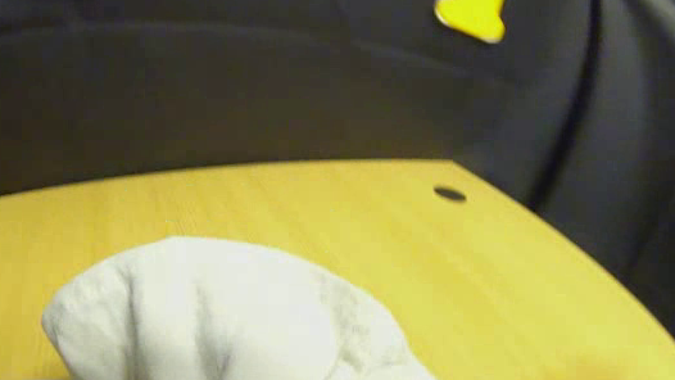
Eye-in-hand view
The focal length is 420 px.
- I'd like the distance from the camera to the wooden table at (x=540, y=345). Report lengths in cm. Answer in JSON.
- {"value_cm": 38.2}
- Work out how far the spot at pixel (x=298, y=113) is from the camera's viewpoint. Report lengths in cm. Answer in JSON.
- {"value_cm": 56.6}
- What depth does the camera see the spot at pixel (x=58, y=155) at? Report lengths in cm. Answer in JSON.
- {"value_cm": 43.7}
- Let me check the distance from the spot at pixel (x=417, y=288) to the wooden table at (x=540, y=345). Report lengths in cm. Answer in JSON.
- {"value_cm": 16.0}
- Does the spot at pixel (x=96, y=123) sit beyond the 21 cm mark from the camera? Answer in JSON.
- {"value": true}
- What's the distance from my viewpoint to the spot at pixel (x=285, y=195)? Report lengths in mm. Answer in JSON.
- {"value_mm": 539}
